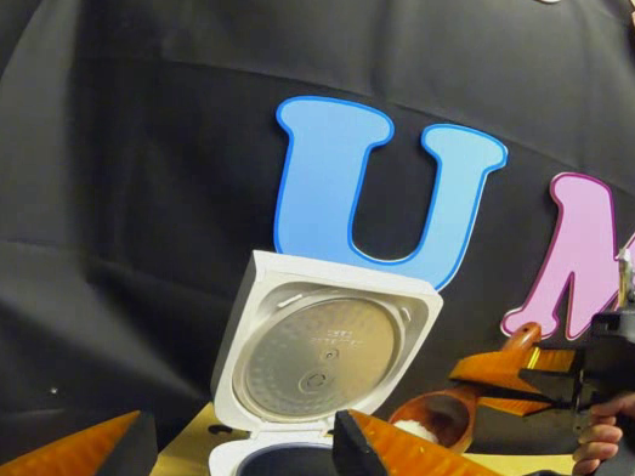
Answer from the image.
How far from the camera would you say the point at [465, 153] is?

0.524 meters.

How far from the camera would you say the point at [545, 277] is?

0.552 meters.

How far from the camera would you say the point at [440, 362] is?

0.606 meters.

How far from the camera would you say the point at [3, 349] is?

0.497 meters.

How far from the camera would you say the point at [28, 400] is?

0.534 meters.

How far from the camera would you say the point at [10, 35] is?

0.402 meters.

